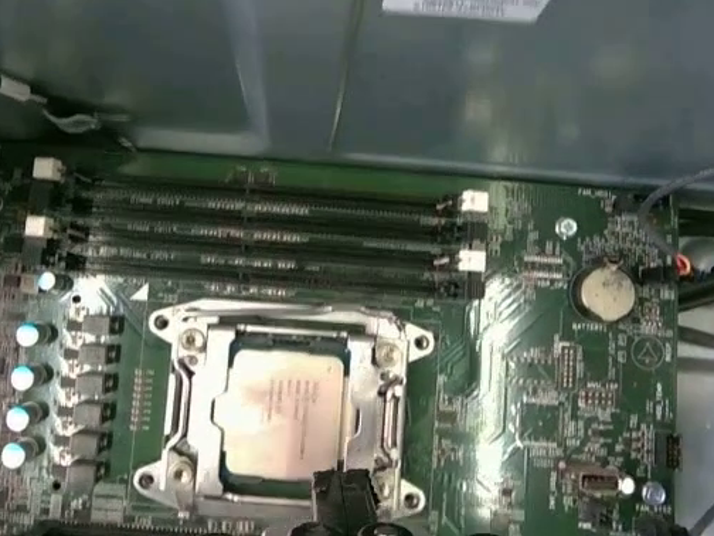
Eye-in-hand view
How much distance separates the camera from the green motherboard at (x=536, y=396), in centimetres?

About 20cm from the camera.

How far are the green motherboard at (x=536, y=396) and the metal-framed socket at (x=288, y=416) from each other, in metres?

About 0.09m apart.

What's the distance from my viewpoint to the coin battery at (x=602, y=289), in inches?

Estimated at 8in.

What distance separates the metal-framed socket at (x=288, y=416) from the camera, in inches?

8in from the camera.

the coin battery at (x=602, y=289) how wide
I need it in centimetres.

It's about 2cm across.

